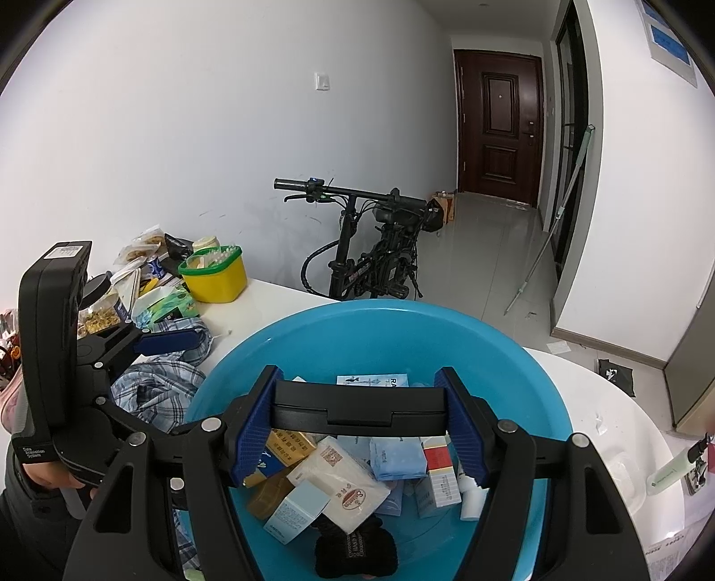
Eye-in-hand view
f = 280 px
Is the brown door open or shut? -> The brown door is shut.
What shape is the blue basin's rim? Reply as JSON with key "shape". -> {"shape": "round"}
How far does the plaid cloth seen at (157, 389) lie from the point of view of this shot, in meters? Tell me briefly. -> About 0.32 m.
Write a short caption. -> Gripper over a basin of small packages
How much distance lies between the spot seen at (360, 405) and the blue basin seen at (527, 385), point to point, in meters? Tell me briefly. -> 0.20 m or so.
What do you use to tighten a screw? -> A screwdriver
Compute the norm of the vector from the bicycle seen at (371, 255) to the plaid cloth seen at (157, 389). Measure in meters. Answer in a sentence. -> The distance is about 1.02 m.
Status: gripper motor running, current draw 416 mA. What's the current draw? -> 416 mA
